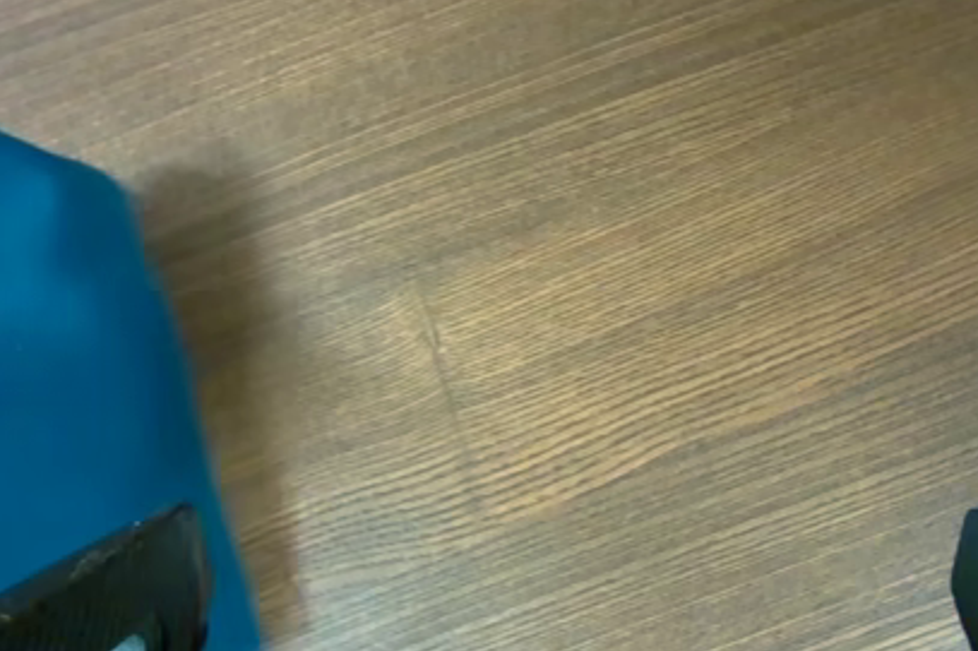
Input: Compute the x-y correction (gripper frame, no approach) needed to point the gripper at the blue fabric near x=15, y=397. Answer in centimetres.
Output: left 21.2cm, then down 9.0cm
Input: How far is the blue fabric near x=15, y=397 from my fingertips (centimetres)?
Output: 28.0cm
